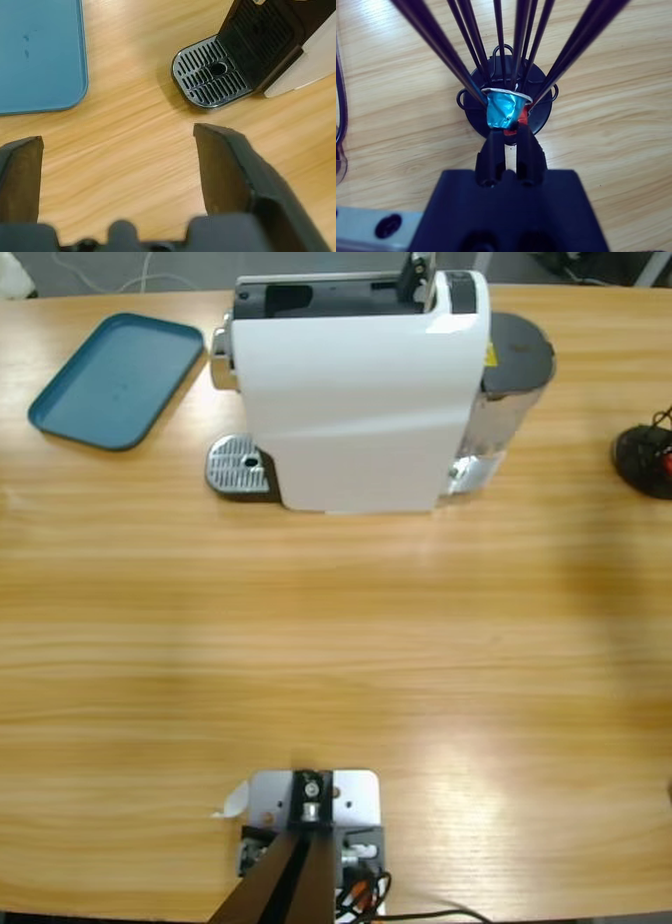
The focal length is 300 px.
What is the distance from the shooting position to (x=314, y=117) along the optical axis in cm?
39.3

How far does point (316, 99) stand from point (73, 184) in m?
0.310

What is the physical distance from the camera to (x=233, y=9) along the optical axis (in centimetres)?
34.2

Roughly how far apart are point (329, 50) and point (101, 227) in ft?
0.919

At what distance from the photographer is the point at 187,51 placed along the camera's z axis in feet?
1.220

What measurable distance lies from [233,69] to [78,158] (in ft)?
0.677

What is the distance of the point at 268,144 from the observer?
37.1 cm

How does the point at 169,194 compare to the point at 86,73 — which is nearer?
the point at 169,194

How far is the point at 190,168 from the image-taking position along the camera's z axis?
34.5cm

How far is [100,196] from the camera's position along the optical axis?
315 mm

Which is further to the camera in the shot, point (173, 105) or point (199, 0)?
point (199, 0)

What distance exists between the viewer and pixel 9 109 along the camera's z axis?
0.326m

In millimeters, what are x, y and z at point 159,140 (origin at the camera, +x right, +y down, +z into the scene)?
(-10, 17, 351)

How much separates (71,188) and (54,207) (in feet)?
0.091

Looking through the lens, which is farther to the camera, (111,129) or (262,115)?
(262,115)

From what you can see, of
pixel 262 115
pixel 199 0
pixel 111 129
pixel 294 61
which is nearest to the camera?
pixel 294 61

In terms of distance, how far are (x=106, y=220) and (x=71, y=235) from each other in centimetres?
4.1

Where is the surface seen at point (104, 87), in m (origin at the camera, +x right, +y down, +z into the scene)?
(-0.077, -0.047, 0.363)

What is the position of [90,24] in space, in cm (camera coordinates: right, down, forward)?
(-10.1, -13.1, 39.1)

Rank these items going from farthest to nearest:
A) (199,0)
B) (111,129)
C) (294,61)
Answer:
(199,0)
(111,129)
(294,61)

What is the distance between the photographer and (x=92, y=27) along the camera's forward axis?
0.389 metres

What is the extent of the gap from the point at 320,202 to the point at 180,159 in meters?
0.161

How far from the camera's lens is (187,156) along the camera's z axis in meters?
0.349
